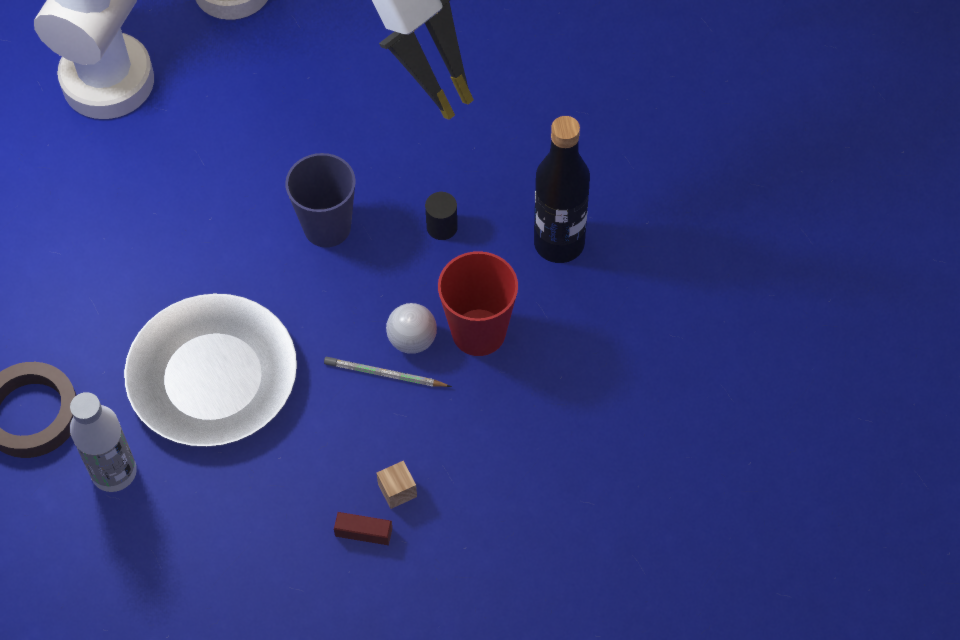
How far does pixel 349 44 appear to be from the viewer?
2.304 meters

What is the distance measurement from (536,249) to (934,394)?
0.480 metres

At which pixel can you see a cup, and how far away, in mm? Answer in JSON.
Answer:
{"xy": [478, 297], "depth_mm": 2095}

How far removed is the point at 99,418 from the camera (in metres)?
1.896

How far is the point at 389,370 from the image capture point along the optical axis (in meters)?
2.071

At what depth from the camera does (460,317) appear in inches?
78.43

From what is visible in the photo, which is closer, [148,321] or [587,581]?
[587,581]

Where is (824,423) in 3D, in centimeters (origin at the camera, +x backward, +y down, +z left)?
(-204.4, 11.5, -38.1)

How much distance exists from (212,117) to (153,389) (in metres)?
0.378

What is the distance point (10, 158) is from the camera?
2225 millimetres

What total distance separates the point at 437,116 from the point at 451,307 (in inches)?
11.53

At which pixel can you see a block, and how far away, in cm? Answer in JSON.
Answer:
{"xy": [397, 484], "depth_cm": 197.8}

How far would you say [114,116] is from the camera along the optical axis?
224.5 centimetres

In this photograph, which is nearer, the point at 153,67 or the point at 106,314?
the point at 106,314

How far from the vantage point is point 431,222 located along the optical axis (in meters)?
2.137

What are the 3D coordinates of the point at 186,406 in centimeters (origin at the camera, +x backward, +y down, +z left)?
(-205.7, 9.6, 32.7)

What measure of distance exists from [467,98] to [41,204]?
54.6 cm

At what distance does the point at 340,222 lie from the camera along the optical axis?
211.2 cm

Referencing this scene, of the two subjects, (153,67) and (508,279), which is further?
(153,67)
